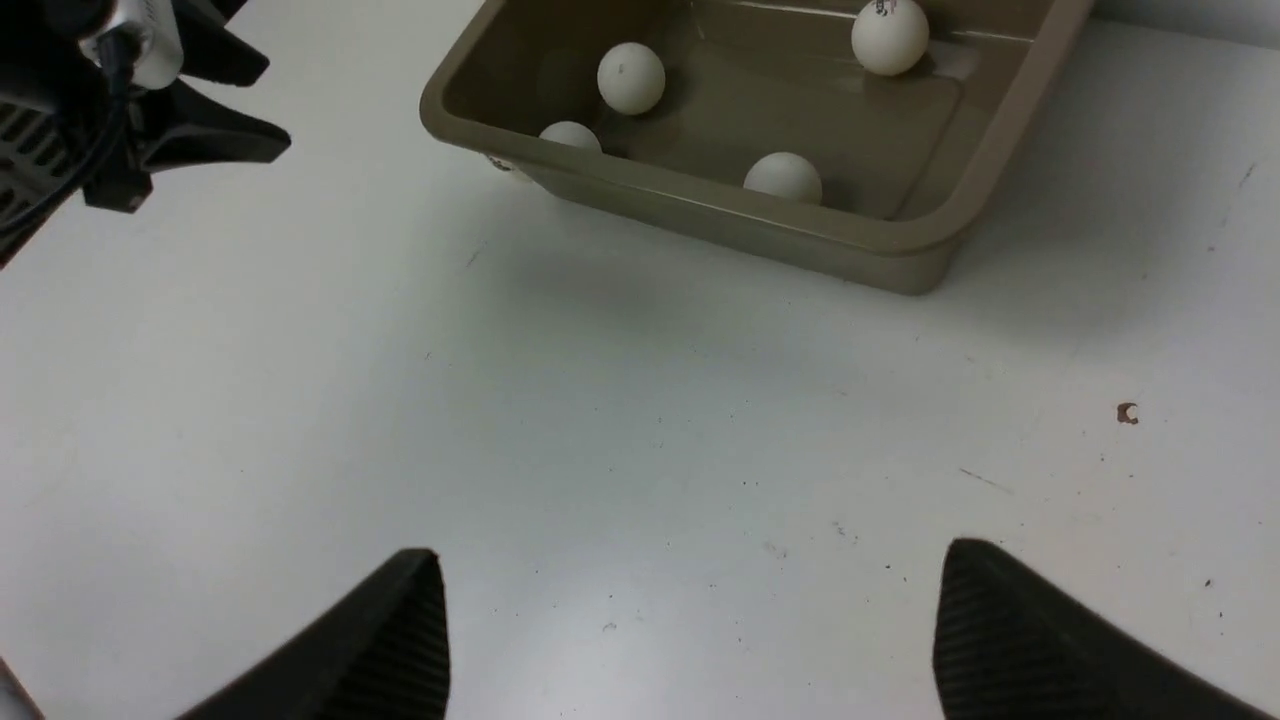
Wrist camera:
From this photo, how wide is the table tennis ball at (628,76)?
=> 1.6 inches.
Estimate how far from the lens the table tennis ball at (628,76) is.
=> 20.9 inches.
